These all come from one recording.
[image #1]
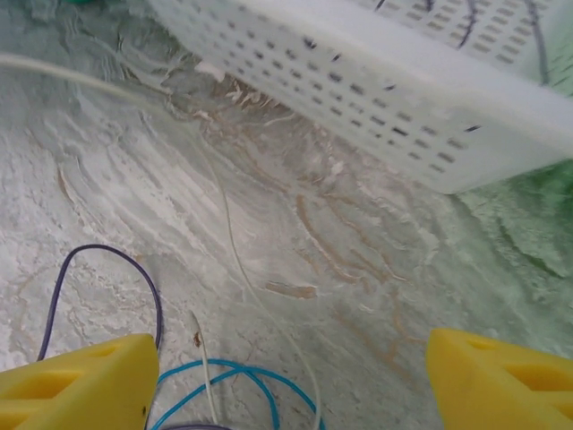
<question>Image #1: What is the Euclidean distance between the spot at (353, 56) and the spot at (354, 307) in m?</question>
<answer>Between the spot at (353, 56) and the spot at (354, 307), the distance is 0.113 meters.</answer>
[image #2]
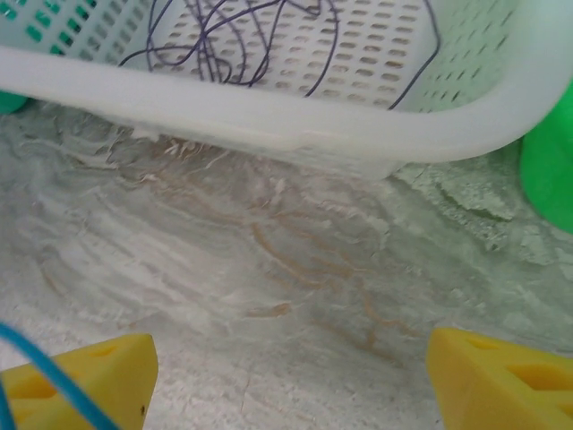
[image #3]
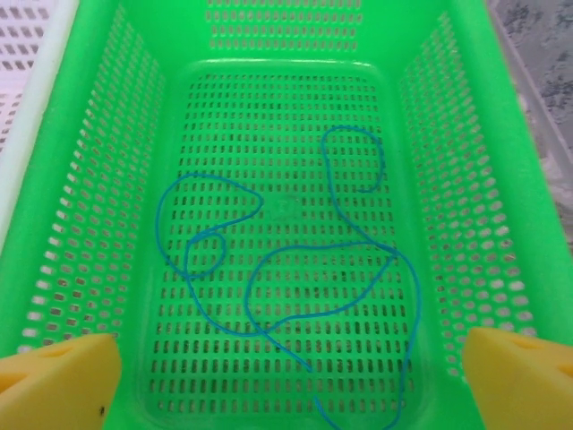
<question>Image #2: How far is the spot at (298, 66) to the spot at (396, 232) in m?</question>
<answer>The spot at (298, 66) and the spot at (396, 232) are 0.122 meters apart.</answer>
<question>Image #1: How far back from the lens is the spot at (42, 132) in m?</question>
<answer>Relative to the camera, the spot at (42, 132) sits at a depth of 0.203 meters.</answer>
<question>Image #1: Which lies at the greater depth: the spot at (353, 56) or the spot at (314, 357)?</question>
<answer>When the spot at (353, 56) and the spot at (314, 357) are compared by camera distance, the farther is the spot at (314, 357).</answer>
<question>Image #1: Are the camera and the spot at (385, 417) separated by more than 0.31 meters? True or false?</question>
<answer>false</answer>
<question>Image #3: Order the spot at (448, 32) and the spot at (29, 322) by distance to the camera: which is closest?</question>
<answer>Between the spot at (448, 32) and the spot at (29, 322), the one closer to the camera is the spot at (29, 322).</answer>
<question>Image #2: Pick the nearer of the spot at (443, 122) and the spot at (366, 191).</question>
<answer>Comparing the spot at (443, 122) and the spot at (366, 191), the smaller distance from the camera belongs to the spot at (443, 122).</answer>
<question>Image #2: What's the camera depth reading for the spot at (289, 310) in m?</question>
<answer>The depth at the spot at (289, 310) is 0.180 meters.</answer>
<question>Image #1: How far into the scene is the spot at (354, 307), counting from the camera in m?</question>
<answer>The camera sees the spot at (354, 307) at a depth of 0.163 meters.</answer>
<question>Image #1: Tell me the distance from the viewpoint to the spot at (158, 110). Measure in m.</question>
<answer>The photo places the spot at (158, 110) at a depth of 0.207 meters.</answer>
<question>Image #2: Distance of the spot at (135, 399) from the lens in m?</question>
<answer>The spot at (135, 399) has a depth from the camera of 0.083 meters.</answer>
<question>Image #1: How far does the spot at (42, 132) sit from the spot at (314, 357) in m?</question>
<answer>A string stretched from the spot at (314, 357) to the spot at (42, 132) would measure 0.198 meters.</answer>
